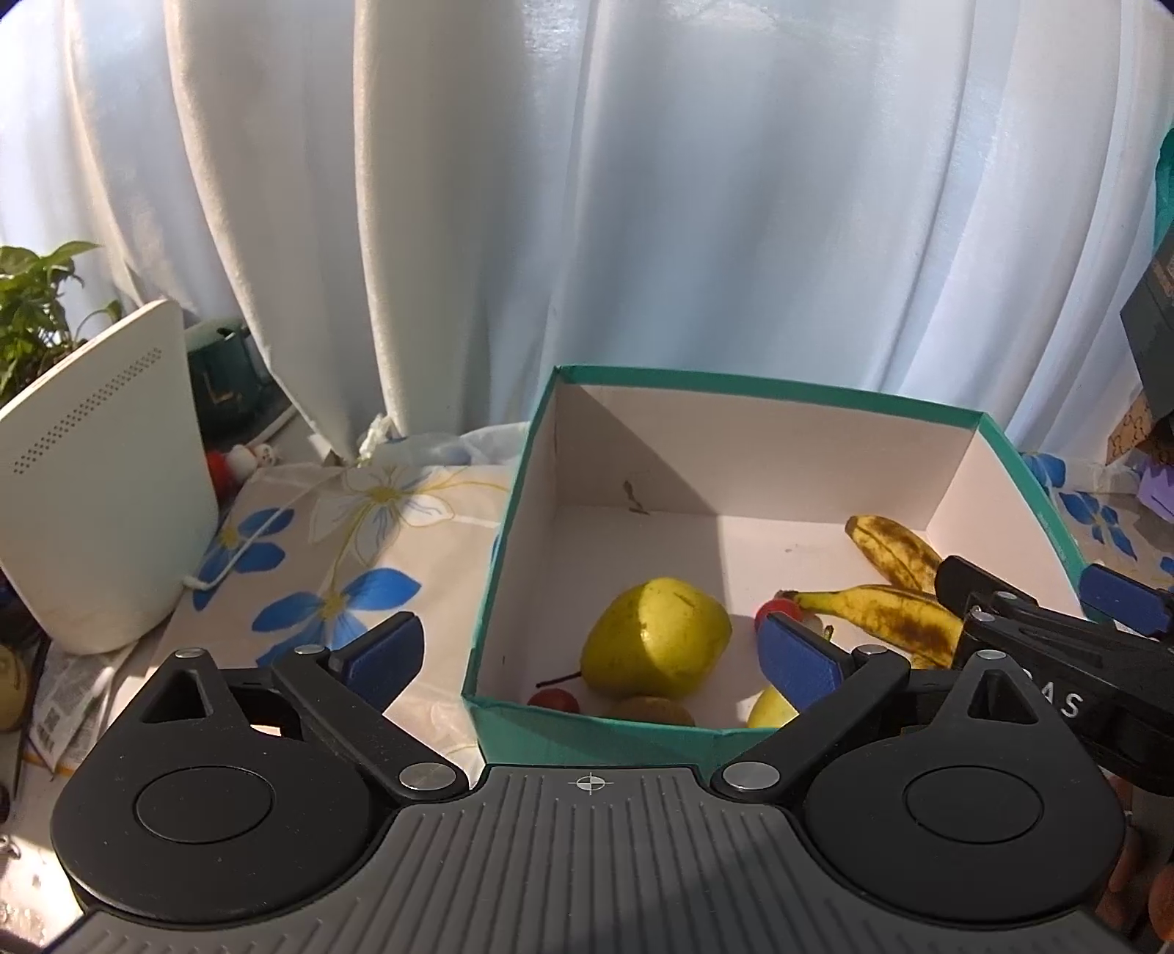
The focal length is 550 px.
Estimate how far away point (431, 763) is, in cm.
6.4
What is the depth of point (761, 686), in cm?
27.0
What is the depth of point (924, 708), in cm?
8.1
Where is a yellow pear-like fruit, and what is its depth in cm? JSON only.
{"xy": [662, 634], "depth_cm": 23.4}
